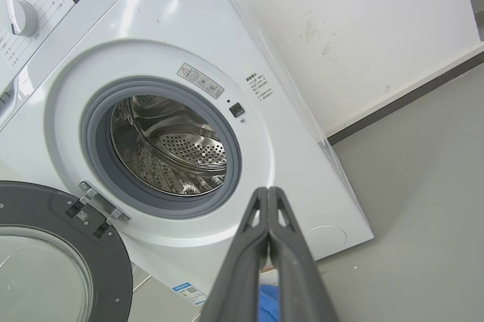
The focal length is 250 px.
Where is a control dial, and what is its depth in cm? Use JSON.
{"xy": [22, 15], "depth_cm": 39.0}
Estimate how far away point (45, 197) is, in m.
0.511
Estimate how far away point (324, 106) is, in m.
1.048
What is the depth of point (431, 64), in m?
0.943
